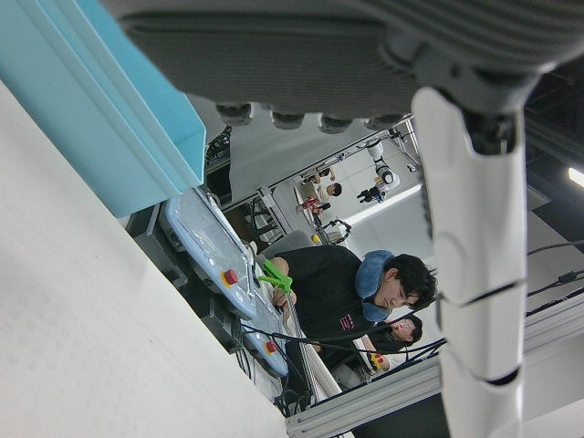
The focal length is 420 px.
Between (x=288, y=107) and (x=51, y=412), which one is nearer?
(x=288, y=107)

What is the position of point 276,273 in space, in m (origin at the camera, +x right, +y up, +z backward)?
(-0.056, -0.192, -1.440)

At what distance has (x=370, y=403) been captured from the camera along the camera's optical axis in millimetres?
761

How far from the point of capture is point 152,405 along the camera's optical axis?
1.513ft

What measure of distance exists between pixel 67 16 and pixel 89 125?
0.397ft

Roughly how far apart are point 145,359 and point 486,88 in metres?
0.497

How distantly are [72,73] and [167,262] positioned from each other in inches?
13.15

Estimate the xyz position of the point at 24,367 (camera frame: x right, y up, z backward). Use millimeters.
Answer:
(-213, -119, -333)

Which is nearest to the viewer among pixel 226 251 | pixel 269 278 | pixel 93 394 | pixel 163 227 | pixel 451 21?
pixel 451 21

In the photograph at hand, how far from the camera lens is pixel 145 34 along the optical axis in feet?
0.261

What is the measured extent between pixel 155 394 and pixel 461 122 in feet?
1.597

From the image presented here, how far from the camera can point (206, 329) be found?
26.10 inches

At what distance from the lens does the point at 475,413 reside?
12.4cm

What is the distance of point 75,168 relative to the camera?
1.769 feet

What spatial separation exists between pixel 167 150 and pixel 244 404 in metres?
0.413

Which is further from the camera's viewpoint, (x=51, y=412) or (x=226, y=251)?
(x=226, y=251)

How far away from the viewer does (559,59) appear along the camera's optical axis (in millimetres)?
66

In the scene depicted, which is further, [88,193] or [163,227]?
[163,227]

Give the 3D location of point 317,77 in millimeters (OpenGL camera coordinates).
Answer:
(5, 29, -87)

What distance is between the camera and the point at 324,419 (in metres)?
0.778

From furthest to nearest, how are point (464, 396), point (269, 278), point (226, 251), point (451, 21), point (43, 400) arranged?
point (269, 278)
point (226, 251)
point (43, 400)
point (464, 396)
point (451, 21)

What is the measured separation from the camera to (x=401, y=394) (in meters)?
0.749

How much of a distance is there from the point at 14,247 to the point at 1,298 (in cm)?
5.6
